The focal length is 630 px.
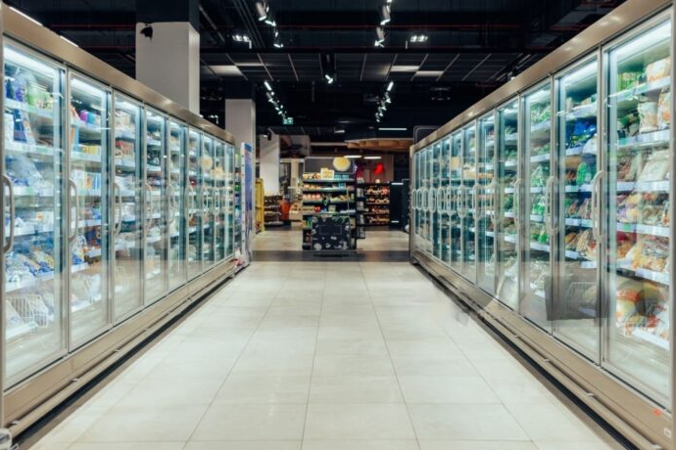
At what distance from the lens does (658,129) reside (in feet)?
11.0

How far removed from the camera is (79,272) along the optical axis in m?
4.64

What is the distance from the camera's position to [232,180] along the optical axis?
35.2 ft

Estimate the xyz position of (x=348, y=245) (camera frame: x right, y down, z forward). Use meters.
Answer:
(0.23, 0.45, 14.16)

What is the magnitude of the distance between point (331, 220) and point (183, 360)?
375 inches

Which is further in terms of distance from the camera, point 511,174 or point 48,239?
point 511,174

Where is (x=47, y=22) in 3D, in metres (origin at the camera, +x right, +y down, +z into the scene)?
(-5.81, -4.04, 12.55)

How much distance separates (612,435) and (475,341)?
7.36 ft

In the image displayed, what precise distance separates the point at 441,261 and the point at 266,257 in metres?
5.19

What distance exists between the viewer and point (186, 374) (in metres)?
4.41

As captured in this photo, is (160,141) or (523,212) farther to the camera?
(160,141)

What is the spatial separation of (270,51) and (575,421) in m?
10.8

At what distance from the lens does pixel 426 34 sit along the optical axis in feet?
41.8

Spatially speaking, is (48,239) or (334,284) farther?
(334,284)

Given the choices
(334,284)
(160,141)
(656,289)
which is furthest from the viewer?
(334,284)

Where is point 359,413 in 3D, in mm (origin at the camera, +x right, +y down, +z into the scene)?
(120, 1072, 3561)

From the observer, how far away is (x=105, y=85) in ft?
14.8

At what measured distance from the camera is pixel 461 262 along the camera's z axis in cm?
775

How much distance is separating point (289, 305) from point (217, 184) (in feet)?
9.18

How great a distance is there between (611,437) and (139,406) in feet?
8.61

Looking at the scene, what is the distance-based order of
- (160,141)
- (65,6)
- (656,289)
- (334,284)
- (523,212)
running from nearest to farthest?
(656,289) → (523,212) → (160,141) → (334,284) → (65,6)

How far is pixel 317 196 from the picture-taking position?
588 inches

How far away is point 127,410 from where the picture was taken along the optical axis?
11.9 ft
